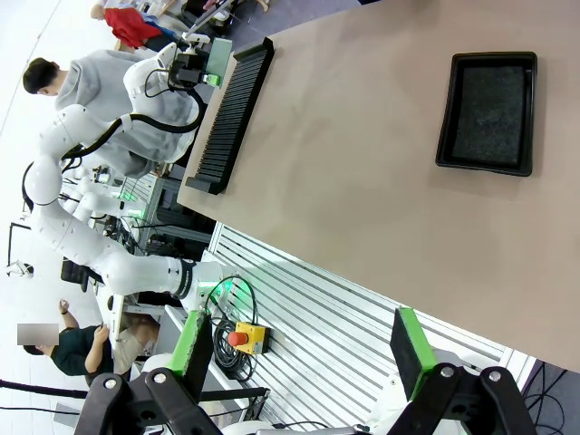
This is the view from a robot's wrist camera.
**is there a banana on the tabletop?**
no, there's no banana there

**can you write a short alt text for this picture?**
a robot workspace with a brown tabletop, two black items on it, a white robot arm and people in the background.

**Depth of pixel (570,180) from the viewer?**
approximately 29.4 cm

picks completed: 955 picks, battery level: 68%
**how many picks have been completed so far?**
955 picks

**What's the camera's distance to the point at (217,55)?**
approximately 76.0 cm

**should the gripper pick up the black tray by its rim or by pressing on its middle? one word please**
rim

